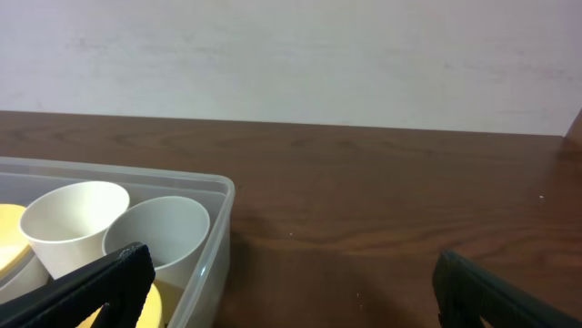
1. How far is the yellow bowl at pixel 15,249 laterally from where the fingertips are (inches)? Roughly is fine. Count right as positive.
-8
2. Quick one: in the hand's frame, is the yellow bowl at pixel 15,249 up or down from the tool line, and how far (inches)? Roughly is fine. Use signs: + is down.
3
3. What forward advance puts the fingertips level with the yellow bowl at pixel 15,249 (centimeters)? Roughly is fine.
11
